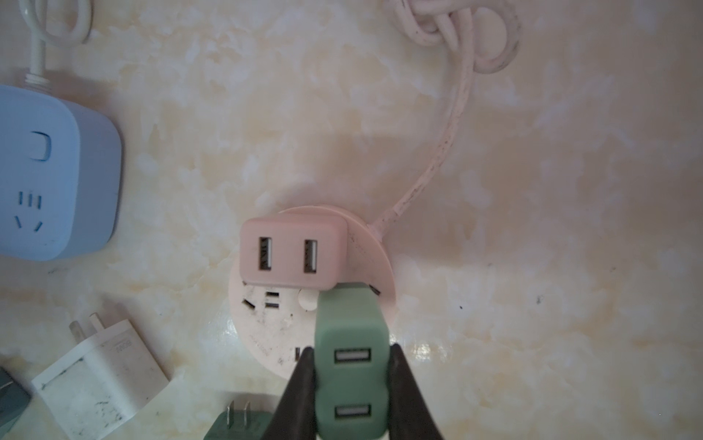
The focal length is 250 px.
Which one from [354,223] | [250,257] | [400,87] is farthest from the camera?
[400,87]

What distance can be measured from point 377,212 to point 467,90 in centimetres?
9.2

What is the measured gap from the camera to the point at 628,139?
153 millimetres

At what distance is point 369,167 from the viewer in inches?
6.52

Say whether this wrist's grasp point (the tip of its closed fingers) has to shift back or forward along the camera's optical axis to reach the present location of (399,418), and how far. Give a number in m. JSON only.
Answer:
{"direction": "back", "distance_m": 0.037}

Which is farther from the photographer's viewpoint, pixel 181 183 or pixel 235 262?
pixel 181 183

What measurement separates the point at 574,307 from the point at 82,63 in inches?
14.70

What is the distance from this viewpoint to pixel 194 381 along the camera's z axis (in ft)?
0.61

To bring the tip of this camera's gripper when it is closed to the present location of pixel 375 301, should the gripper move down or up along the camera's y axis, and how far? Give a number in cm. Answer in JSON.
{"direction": "up", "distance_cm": 2.3}

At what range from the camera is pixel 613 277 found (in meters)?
0.16

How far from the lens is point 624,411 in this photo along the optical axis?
0.538ft

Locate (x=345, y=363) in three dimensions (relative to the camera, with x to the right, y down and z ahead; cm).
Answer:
(-0.1, 4.0, 7.4)

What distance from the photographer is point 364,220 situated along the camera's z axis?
0.551 ft

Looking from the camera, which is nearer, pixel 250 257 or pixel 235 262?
pixel 250 257

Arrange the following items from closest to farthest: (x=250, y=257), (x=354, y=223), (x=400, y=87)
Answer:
(x=250, y=257)
(x=354, y=223)
(x=400, y=87)

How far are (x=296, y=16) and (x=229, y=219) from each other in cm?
13.5

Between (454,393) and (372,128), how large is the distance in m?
0.18

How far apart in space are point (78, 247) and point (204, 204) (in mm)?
81

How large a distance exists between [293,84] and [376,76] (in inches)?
2.17

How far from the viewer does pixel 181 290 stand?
0.18 m

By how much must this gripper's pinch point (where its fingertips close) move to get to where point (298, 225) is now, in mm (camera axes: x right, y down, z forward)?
(-20, -49, 1)

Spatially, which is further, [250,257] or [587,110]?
[587,110]

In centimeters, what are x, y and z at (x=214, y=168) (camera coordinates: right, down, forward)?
(-9.5, -3.4, 17.3)

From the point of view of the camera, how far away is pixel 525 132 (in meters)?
0.16

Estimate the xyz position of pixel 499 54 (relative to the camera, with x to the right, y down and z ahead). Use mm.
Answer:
(95, -98, 154)

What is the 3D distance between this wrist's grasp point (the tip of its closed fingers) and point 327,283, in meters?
0.03

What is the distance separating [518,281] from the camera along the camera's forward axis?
0.536ft
